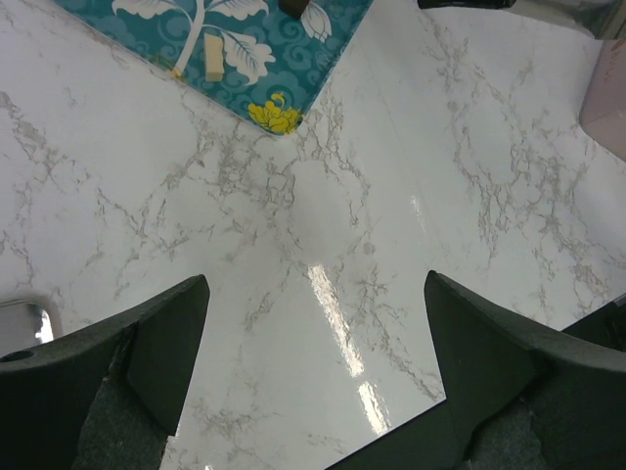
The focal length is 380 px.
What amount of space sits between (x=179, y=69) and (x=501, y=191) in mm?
358

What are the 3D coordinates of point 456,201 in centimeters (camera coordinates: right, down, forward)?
(14.9, -3.8, 41.2)

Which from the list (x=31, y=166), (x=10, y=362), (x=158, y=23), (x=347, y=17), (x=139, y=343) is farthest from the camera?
(x=347, y=17)

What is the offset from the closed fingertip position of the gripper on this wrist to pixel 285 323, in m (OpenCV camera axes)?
(-0.028, 0.060, 0.196)

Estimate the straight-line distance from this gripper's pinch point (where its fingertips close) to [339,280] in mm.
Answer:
218

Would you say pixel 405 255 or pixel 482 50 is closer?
pixel 405 255

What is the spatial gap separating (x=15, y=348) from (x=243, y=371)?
0.173 m

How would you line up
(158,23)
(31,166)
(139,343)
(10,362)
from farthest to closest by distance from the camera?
(158,23)
(31,166)
(139,343)
(10,362)

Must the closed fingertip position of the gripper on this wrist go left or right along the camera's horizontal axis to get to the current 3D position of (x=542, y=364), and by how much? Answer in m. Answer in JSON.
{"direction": "right", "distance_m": 0.043}

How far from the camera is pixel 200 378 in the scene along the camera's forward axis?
12.59 inches

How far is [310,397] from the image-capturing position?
343 millimetres

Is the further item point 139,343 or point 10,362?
point 139,343

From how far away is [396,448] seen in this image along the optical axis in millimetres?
356

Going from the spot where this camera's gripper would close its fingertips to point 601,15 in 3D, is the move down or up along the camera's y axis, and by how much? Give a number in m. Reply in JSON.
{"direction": "up", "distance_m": 0.152}

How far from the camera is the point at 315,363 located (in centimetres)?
34.8

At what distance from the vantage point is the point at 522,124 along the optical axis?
1.481 feet

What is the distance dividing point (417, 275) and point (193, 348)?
294mm

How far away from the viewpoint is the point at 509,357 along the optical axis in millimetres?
82

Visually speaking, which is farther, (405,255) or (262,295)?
(405,255)

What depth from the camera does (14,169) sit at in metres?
0.303

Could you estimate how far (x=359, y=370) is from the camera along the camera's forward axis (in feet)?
1.175

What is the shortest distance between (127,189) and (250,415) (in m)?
0.220

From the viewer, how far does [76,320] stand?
301 millimetres

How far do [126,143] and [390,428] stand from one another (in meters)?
0.352

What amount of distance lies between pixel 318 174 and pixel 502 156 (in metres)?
0.223

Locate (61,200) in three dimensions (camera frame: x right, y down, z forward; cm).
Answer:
(-21.0, -2.9, 30.9)

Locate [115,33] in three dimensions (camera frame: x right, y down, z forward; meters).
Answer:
(-0.179, -0.179, 0.334)
